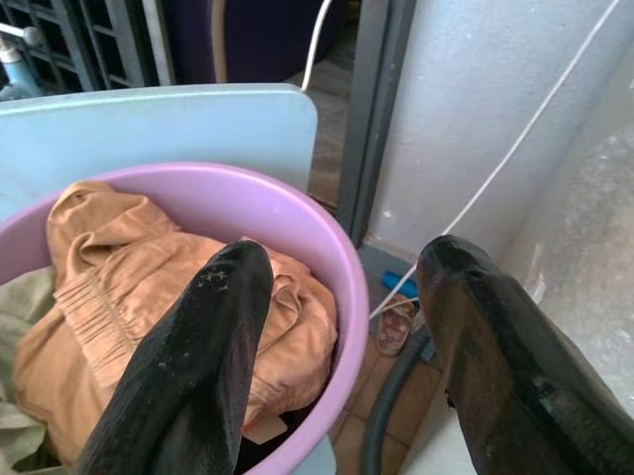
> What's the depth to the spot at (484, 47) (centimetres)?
about 67.9 centimetres
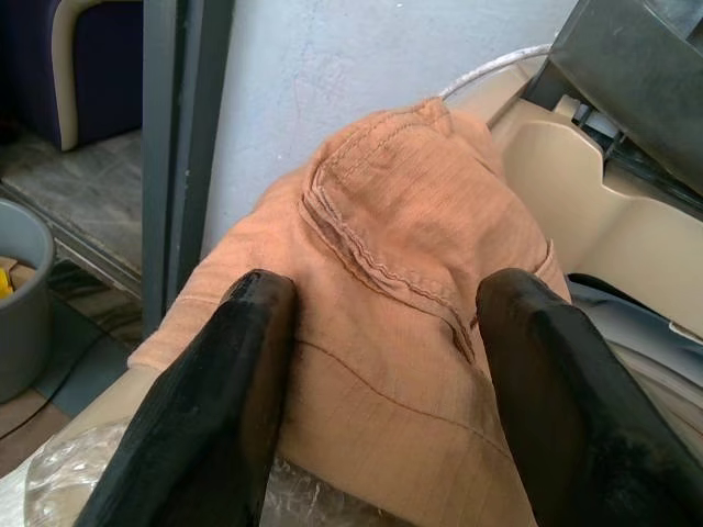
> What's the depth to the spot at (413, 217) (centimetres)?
about 11.3 centimetres
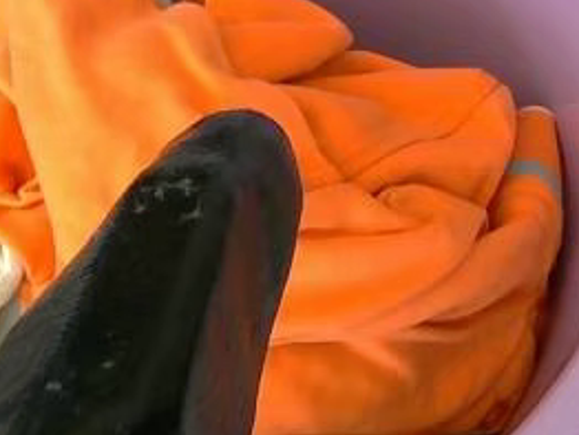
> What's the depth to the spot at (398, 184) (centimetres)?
about 27.2 centimetres
